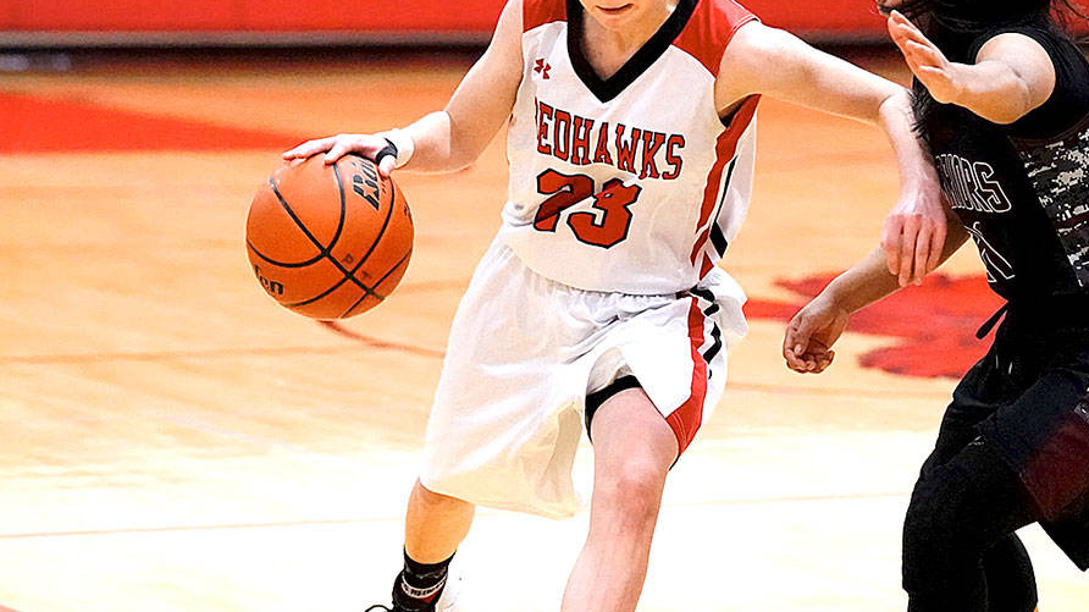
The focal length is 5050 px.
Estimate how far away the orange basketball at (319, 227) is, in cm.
697.3
